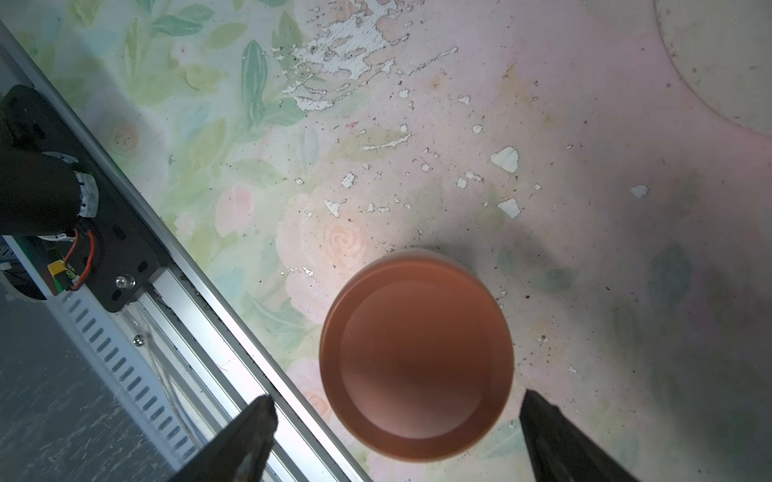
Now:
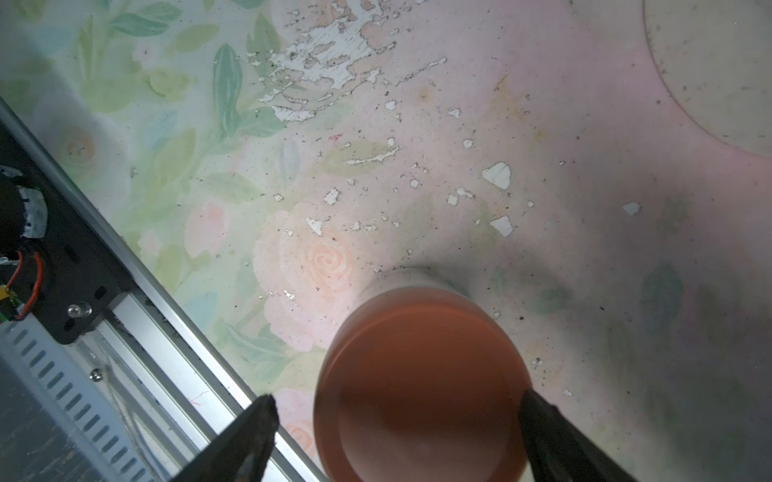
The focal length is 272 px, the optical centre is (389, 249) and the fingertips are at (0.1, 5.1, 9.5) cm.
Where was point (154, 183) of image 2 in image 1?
[189, 169]
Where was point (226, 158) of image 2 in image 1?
[252, 146]
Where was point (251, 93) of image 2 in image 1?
[275, 85]
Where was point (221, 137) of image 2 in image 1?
[248, 126]
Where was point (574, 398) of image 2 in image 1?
[579, 375]
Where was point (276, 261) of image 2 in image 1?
[297, 240]
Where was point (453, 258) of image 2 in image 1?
[462, 238]
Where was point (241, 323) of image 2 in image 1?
[265, 297]
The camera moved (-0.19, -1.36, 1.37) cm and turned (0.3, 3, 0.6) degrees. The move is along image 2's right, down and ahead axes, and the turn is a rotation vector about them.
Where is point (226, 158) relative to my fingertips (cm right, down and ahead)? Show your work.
Match in image 1: (252, 146)
Lens distortion: small, but non-square pixels can throw off triangulation
Depth ≈ 21.2 cm
Right of the camera ≈ -12.8 cm
Down from the camera ≈ -6.6 cm
Offset = (right, down, depth) - fingertips = (-12.8, -6.6, 21.2) - (0.1, 5.1, 9.5) = (-12.9, -11.7, 11.7) cm
Between the fingers? no
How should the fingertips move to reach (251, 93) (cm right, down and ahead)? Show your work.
Match in image 1: (275, 85)
Lens distortion: small
Without the rotation = (275, 85) rotated by (-0.3, -3, -0.6) degrees = (257, 84)
Shift in y = 84 - 93 = -9 px, too small to triangulate
Depth ≈ 21.0 cm
Right of the camera ≈ -10.7 cm
Down from the camera ≈ -11.3 cm
Offset = (right, down, depth) - fingertips = (-10.7, -11.3, 21.0) - (0.1, 5.1, 9.5) = (-10.8, -16.4, 11.5) cm
Between the fingers? no
